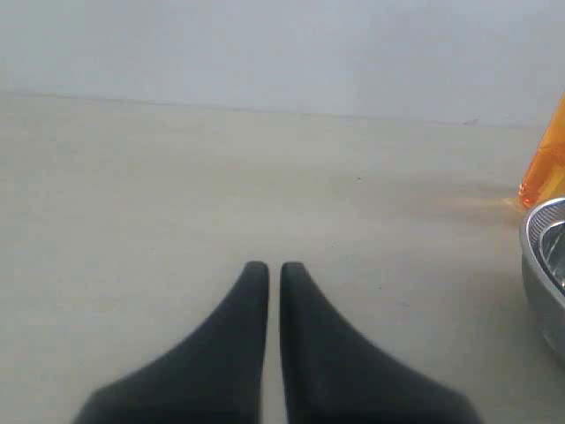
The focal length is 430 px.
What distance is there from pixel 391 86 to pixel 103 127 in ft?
1.361

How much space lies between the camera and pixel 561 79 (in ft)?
2.183

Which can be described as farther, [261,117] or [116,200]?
[261,117]

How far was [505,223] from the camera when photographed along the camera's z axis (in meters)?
0.472

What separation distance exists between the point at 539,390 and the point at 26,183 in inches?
19.18

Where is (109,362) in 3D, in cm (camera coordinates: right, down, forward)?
(-11.3, 11.3, 29.1)

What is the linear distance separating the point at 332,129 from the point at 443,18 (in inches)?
8.31

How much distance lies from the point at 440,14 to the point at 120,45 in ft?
1.449

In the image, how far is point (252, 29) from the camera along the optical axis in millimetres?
600

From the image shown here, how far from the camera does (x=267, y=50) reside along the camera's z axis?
618mm

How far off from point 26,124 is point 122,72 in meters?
0.145

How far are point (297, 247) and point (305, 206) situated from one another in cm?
7.0

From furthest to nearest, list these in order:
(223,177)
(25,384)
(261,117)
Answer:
(261,117) → (223,177) → (25,384)

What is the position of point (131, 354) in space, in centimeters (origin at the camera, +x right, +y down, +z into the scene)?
(-10.1, 11.0, 29.7)

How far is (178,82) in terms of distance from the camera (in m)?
0.639

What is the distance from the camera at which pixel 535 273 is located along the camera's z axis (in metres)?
0.288

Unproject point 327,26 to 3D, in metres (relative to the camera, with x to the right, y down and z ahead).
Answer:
(0.065, -0.229, 0.602)

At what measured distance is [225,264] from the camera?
37.8cm

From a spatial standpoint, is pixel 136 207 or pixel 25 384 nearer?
pixel 25 384

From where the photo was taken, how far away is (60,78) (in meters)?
0.630

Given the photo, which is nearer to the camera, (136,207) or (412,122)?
(136,207)

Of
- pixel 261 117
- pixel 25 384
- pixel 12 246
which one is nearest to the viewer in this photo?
pixel 25 384

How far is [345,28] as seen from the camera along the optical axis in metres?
0.605
